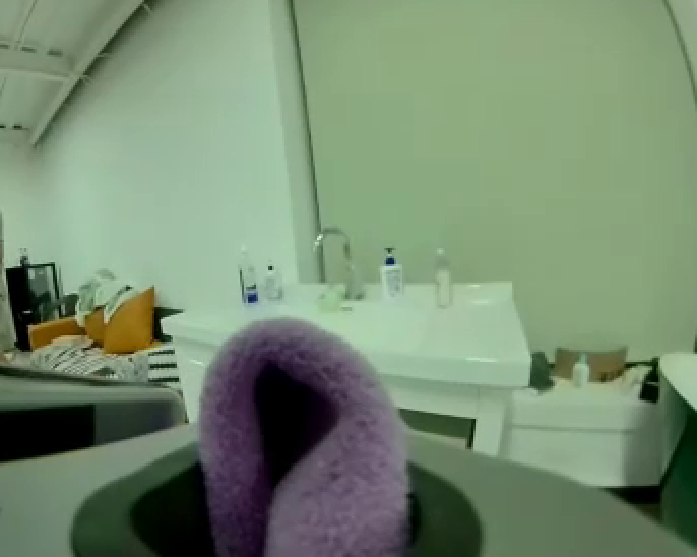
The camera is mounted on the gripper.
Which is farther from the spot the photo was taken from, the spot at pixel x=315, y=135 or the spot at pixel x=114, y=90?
the spot at pixel x=114, y=90
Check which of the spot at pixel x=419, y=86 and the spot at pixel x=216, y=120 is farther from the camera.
the spot at pixel x=216, y=120
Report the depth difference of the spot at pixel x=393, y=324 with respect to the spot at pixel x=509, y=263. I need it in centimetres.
-30.0 cm
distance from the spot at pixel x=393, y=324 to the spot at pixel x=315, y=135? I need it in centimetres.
92.4 cm
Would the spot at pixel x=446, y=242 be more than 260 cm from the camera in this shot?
nope
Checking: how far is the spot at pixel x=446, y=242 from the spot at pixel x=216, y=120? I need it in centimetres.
117.1 cm
